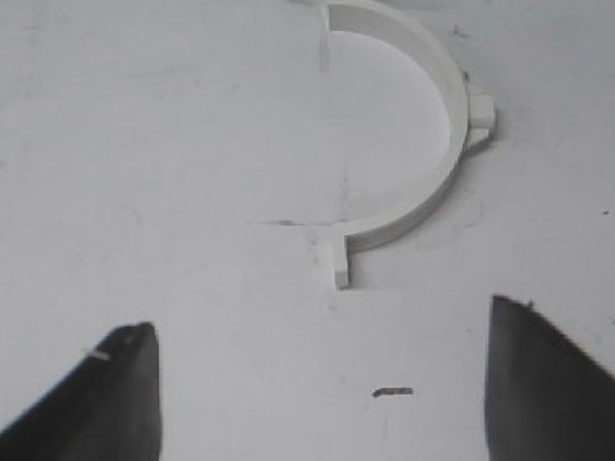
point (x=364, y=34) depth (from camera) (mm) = 381
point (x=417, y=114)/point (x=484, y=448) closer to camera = point (x=484, y=448)
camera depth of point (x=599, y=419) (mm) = 85
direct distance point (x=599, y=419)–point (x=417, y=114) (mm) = 289
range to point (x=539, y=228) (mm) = 339
